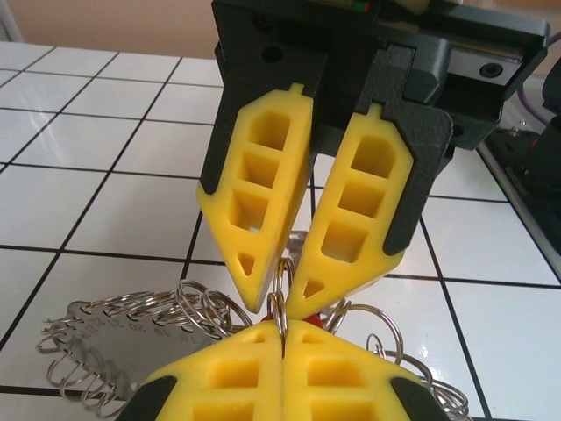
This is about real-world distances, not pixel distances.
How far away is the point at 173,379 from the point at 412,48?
3.92 inches

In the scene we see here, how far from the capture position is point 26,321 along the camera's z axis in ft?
0.75

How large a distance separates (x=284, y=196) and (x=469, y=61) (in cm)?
7.0

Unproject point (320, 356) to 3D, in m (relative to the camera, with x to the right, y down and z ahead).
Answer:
(0.009, 0.030, 0.072)

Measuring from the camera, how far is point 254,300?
9.7 cm

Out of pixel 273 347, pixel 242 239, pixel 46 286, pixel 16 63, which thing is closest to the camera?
pixel 273 347

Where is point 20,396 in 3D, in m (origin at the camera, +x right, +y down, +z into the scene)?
(-0.148, 0.105, 0.197)

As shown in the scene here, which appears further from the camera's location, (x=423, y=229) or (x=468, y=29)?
(x=423, y=229)

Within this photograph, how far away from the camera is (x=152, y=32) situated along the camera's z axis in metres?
0.58

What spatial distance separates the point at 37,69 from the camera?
1.592 ft

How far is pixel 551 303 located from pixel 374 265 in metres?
0.26

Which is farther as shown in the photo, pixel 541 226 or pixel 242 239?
pixel 541 226

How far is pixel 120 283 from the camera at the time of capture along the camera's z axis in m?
0.25

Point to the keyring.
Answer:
(154,307)

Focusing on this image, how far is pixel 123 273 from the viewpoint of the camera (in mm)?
259

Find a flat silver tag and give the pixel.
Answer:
(96,338)

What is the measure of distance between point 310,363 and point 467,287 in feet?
0.81

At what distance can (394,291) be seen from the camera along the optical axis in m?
0.26

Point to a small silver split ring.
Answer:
[280,285]

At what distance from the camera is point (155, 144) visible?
0.38 m

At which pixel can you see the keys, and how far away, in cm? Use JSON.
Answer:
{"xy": [279, 309], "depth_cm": 9.4}
